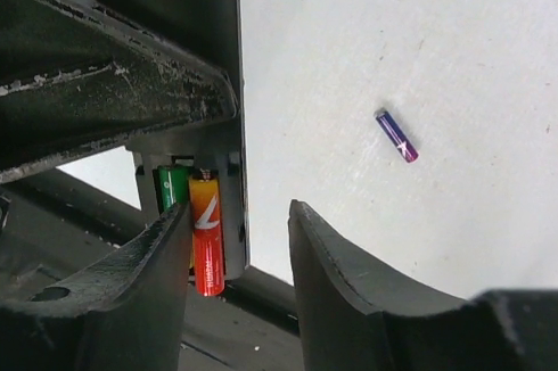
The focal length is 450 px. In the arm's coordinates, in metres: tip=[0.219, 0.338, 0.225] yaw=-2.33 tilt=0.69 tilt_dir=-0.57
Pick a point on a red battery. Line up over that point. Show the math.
Red battery: at (204, 188)
Spot straight below the gripper: (241, 206)
Error right in the image ≈ -0.012 m
Error up in the image ≈ 0.008 m
Image right, in the arm's axes = (cos(yaw), sin(yaw)) = (cos(-2.33), sin(-2.33)) = (-0.688, -0.725)
Image up, in the arm's axes = (-sin(yaw), cos(yaw)) = (0.725, -0.688)
Move = error right * image right + error up * image up = -0.012 * (-0.688, -0.725) + 0.008 * (0.725, -0.688) = (0.014, 0.003) m
New position = tip + move = (0.219, 0.338) + (0.014, 0.003) = (0.233, 0.341) m
Distance to move = sqrt(0.014^2 + 0.003^2) = 0.014 m
Lined up already (within 0.02 m)? 0.014 < 0.02, so yes
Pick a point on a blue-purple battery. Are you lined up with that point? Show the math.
Blue-purple battery: at (395, 134)
Spot straight below the gripper: (241, 206)
Error right in the image ≈ 0.085 m
Error up in the image ≈ -0.005 m (as if seen from straight overhead; perspective puts the point's pixel above the landing spot)
Image right, in the arm's axes = (cos(yaw), sin(yaw)) = (cos(-2.33), sin(-2.33)) = (-0.688, -0.725)
Image up, in the arm's axes = (-sin(yaw), cos(yaw)) = (0.725, -0.688)
Move = error right * image right + error up * image up = 0.085 * (-0.688, -0.725) + (-0.005) * (0.725, -0.688) = (-0.062, -0.058) m
New position = tip + move = (0.219, 0.338) + (-0.062, -0.058) = (0.157, 0.280) m
Distance to move = sqrt((-0.062)^2 + (-0.058)^2) = 0.085 m
Lined up (within 0.02 m)? 0.085 >= 0.02, so no
